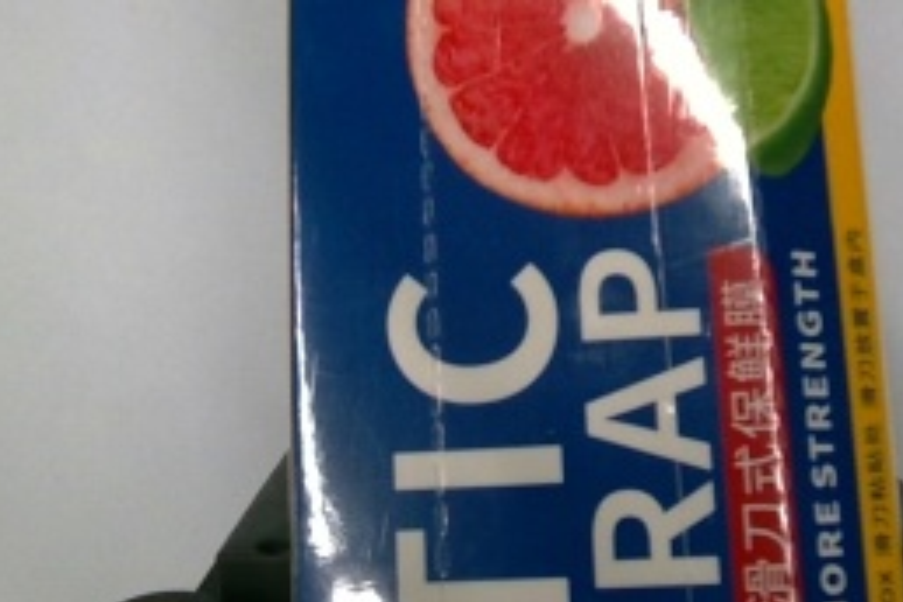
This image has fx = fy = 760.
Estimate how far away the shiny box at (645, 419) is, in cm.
5.9
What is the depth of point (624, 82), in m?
0.060
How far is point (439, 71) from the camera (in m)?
0.061
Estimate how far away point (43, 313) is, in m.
0.123
